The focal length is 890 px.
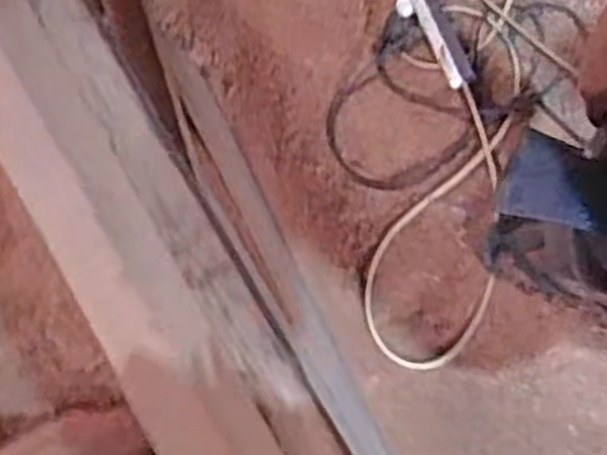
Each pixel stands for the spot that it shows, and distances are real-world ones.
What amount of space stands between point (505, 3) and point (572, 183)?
0.84 metres

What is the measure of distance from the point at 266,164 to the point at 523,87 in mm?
434

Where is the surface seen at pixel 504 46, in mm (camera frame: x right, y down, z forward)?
(328, -295, 1411)

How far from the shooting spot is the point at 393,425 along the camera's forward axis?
133.4cm

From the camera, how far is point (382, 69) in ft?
4.81

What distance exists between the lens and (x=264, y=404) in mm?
694

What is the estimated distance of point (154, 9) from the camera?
143.0 cm

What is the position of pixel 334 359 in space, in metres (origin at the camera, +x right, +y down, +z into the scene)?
(0.048, 0.197, 1.339)

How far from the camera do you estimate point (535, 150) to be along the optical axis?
65.7 cm

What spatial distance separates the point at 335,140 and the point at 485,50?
28.6 cm

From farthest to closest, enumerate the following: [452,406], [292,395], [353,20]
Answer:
1. [353,20]
2. [452,406]
3. [292,395]

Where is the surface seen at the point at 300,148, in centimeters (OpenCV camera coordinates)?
(-0.2, -13.0, 143.8)

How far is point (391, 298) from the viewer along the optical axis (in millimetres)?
1392

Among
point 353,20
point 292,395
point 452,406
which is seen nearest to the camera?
point 292,395

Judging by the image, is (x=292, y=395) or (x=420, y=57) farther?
(x=420, y=57)

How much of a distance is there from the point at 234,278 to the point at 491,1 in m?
0.90

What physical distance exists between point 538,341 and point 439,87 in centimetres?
44.1

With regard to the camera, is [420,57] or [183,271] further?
[420,57]

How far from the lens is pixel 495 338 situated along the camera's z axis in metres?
1.38

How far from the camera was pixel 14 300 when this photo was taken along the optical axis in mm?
1231

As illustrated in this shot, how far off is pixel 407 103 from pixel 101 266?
0.93m

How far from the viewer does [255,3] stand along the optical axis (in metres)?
1.49

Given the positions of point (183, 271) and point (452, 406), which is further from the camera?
point (452, 406)
